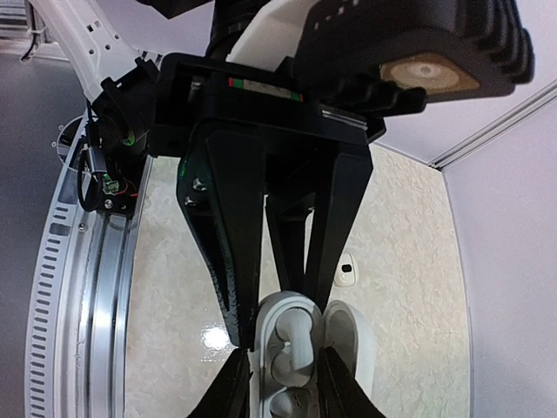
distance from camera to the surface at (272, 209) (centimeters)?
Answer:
Its depth is about 15.3 cm.
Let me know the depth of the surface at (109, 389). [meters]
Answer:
About 0.264 m from the camera.
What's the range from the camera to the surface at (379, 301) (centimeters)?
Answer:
48.1 cm or so.
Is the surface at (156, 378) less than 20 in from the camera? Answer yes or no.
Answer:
Yes.
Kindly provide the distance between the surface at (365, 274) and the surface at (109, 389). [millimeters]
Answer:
It comes to 426 mm.
